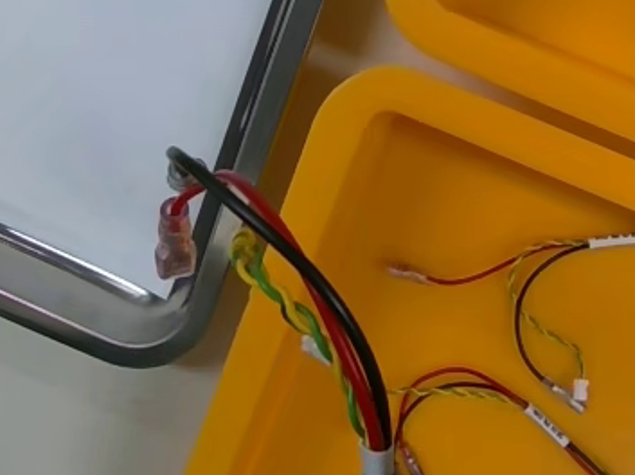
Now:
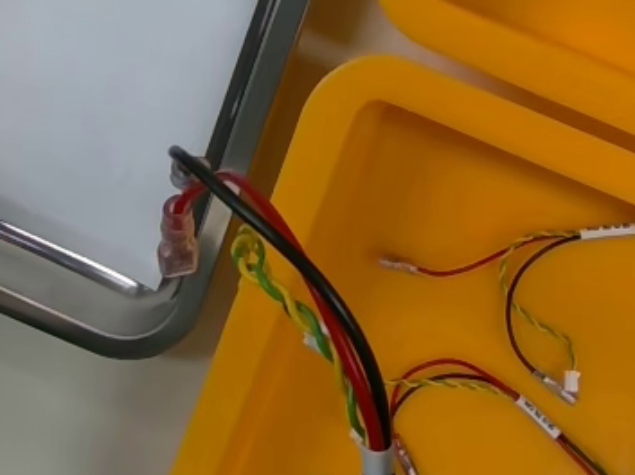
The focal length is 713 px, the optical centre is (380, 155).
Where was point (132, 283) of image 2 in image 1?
[142, 292]
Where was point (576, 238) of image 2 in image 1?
[585, 247]
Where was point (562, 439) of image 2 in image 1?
[570, 448]
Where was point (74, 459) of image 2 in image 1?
[84, 467]
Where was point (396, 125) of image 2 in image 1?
[405, 134]
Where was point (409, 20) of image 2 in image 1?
[419, 32]
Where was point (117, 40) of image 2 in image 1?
[128, 50]
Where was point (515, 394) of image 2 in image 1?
[524, 403]
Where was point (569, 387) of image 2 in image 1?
[578, 396]
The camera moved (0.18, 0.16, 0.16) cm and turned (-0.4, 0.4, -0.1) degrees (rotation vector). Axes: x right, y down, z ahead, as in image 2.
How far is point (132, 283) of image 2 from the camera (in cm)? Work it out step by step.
In image 1: (142, 292)
Lens distortion: small
Corrected for the turn = (142, 292) rotated by (0.4, -0.4, 0.1) degrees = (137, 287)
Disparity in x = 137 - 132 = 5 px, too small to triangulate
Depth by eye ≈ 31.3 cm
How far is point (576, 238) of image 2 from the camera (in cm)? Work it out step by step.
In image 1: (585, 247)
Lens distortion: small
Corrected for the turn = (585, 247) rotated by (0.4, -0.4, 0.1) degrees = (579, 242)
Disparity in y = 242 - 238 = 4 px, too small to triangulate
Depth by eye ≈ 28.6 cm
